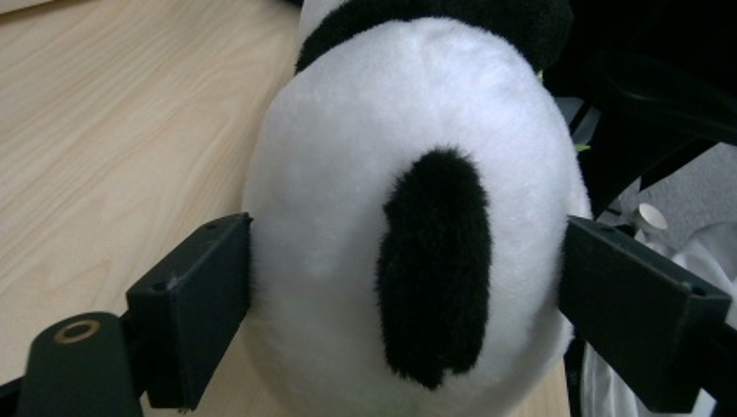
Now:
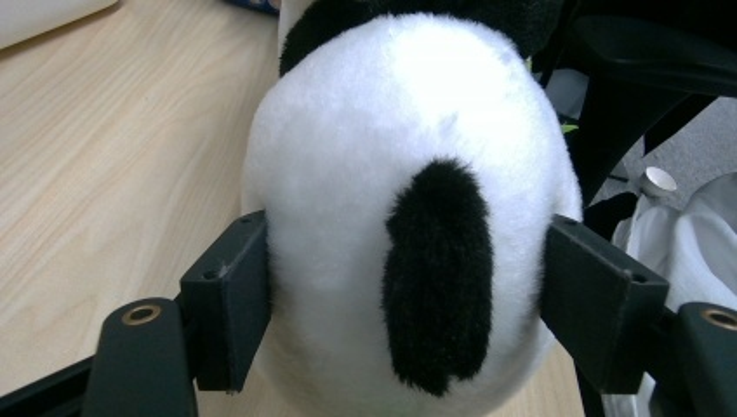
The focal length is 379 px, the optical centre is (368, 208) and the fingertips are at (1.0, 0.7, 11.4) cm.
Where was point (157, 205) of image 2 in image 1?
[176, 180]
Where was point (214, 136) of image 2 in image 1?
[238, 119]
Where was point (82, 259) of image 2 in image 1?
[99, 224]
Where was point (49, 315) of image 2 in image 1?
[62, 276]
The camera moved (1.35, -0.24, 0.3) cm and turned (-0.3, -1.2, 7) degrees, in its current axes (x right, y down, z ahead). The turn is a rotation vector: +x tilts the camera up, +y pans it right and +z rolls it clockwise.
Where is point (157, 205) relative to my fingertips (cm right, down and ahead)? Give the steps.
Match in image 1: (176, 180)
Lens distortion: small
Corrected for the turn = (176, 180) rotated by (0.3, 1.2, -7) degrees = (184, 201)
Disparity in x = 184 - 157 = 27 px
Pixels from centre = 184 - 368 = -184 px
Depth = (focal length * move right - pixels from centre * move ahead) / disparity = (379 * 1.35 - (-184) * 0.3) / 27 = (511.65 - (-55.2)) / 27 = 566.85 / 27 = 21.0 cm
Right of the camera = (x - centre x) * depth / focal length = (157 - 368) * 21.0 / 379 = -11.7 cm
Down from the camera = (y - centre y) * depth / focal length = (205 - 208) * 21.0 / 379 = -0.2 cm
From the fingertips = (right, down, depth) - fingertips = (-11.7, -0.2, 21.0) - (1.0, 0.7, 11.4) = (-12.7, -0.9, 9.6) cm
If I closed now, would that point be between the fingertips? no
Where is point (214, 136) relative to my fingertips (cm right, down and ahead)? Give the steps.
Match in image 1: (238, 119)
Lens distortion: small
Corrected for the turn = (238, 119) rotated by (0.3, 1.2, -7) degrees = (237, 133)
Disparity in x = 237 - 214 = 23 px
Pixels from centre = 237 - 368 = -131 px
Depth = (focal length * move right - pixels from centre * move ahead) / disparity = (379 * 1.35 - (-131) * 0.3) / 23 = (511.65 - (-39.3)) / 23 = 550.95 / 23 = 24.0 cm
Right of the camera = (x - centre x) * depth / focal length = (214 - 368) * 24.0 / 379 = -9.8 cm
Down from the camera = (y - centre y) * depth / focal length = (136 - 208) * 24.0 / 379 = -4.6 cm
From the fingertips = (right, down, depth) - fingertips = (-9.8, -4.6, 24.0) - (1.0, 0.7, 11.4) = (-10.8, -5.3, 12.6) cm
If I closed now, would that point be between the fingertips? no
